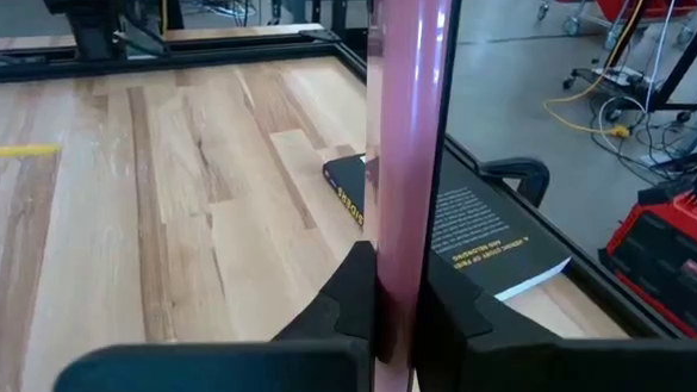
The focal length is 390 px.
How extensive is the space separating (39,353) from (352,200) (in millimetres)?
257

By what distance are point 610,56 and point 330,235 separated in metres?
3.324

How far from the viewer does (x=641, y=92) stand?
2477 millimetres

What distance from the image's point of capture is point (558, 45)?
367.7 centimetres

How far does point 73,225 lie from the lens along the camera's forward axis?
0.339m

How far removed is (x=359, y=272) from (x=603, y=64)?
11.649 feet

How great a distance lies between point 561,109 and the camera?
2.603 meters

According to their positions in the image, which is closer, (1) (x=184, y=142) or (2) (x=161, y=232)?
(2) (x=161, y=232)

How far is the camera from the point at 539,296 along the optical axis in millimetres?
319

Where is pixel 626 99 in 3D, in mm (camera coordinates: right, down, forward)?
(1835, -638, 2496)

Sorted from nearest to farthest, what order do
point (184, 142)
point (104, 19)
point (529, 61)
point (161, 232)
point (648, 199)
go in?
point (161, 232), point (184, 142), point (104, 19), point (648, 199), point (529, 61)

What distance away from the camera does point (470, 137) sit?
219.9 centimetres

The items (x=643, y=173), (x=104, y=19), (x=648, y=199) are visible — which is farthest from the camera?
(x=643, y=173)

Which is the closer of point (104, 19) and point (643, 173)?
point (104, 19)

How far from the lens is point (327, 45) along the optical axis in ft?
2.270

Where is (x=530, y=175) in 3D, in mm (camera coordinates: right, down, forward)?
(199, -22, 417)

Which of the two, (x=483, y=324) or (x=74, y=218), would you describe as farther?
(x=74, y=218)

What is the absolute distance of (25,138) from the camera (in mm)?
431

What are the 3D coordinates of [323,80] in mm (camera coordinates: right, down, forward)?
(-40, -185, 619)

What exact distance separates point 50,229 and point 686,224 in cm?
152.9

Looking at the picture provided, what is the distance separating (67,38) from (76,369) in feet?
2.553

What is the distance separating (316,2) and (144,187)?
8.037 ft

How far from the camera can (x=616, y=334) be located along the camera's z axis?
0.298 metres
